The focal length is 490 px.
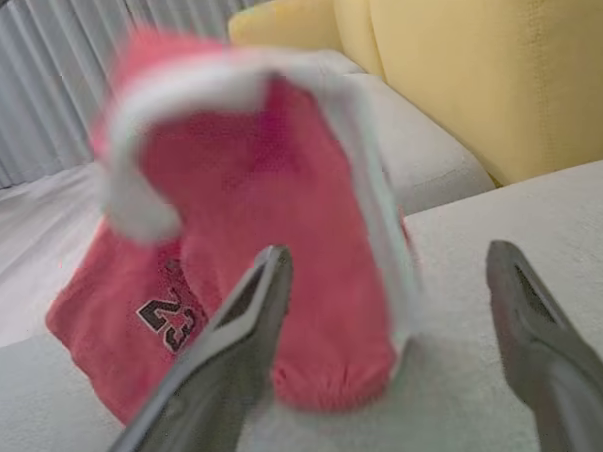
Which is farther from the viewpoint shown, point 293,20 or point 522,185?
point 293,20

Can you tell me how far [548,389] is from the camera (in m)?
0.071

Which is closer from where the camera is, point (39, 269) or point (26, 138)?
point (39, 269)

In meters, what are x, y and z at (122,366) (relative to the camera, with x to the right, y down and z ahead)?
(-0.097, 0.078, 0.292)

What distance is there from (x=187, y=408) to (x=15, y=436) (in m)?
0.347

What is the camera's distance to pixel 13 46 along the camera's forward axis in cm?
353.5

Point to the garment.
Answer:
(242, 200)

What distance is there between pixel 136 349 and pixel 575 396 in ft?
0.862

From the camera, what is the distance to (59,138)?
148.11 inches

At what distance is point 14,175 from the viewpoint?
3860mm

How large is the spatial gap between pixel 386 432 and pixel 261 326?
184mm

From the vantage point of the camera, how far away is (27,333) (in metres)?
1.478

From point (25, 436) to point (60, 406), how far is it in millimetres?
26

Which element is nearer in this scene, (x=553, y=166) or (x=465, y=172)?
(x=553, y=166)

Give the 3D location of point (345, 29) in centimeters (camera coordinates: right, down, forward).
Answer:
(20.4, -91.2, 227.1)

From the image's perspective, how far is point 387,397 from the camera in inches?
10.33

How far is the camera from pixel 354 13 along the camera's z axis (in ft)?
5.805

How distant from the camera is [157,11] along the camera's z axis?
11.379ft
